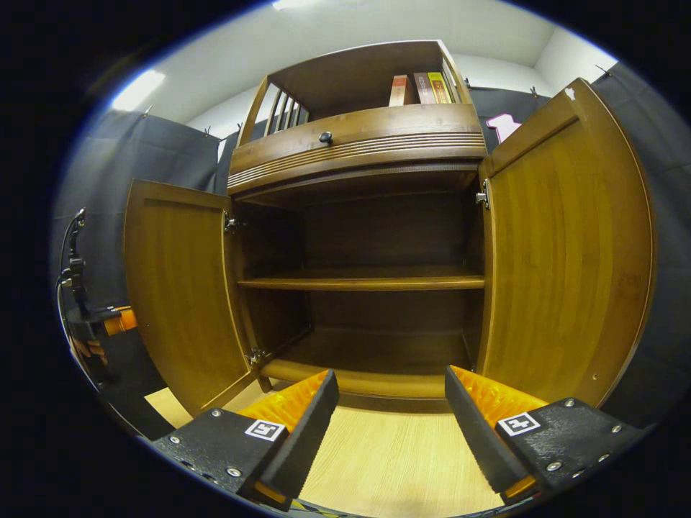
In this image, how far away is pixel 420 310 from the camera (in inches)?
30.67

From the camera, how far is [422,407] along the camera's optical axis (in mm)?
472

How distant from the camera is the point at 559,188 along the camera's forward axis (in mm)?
127

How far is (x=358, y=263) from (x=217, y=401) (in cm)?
68.6

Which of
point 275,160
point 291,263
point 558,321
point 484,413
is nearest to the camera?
point 484,413

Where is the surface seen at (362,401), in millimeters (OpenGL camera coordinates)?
(30, -460, -544)

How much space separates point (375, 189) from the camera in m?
0.550

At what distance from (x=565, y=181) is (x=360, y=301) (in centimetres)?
79.4

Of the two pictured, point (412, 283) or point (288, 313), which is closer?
point (412, 283)

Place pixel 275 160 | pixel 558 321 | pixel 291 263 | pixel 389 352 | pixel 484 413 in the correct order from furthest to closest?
1. pixel 291 263
2. pixel 389 352
3. pixel 275 160
4. pixel 558 321
5. pixel 484 413

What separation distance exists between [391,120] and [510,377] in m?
0.554

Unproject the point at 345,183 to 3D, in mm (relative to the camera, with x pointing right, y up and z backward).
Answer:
(-3, 185, -479)

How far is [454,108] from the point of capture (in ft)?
1.085

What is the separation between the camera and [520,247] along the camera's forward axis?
0.745 ft

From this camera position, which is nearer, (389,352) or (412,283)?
(412,283)

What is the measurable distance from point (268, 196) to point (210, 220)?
16.4cm

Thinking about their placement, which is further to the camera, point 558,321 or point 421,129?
point 421,129

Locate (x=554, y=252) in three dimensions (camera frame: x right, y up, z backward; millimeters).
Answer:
(193, 9, -150)

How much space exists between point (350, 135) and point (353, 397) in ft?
2.509

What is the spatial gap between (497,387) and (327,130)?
54.0 cm

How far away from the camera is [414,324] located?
2.594ft

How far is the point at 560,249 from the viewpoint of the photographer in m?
0.140

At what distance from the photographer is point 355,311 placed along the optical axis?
866 millimetres
